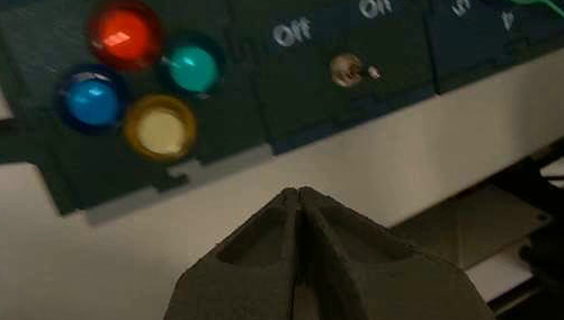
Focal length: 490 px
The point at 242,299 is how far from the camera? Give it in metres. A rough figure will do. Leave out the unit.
0.08
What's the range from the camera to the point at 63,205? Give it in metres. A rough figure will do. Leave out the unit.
0.23
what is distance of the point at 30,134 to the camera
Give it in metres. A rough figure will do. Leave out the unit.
0.22
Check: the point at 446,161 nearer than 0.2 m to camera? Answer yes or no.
No.
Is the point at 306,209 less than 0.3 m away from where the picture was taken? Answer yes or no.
Yes.
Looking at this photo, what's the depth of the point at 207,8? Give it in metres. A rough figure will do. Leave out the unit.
0.22
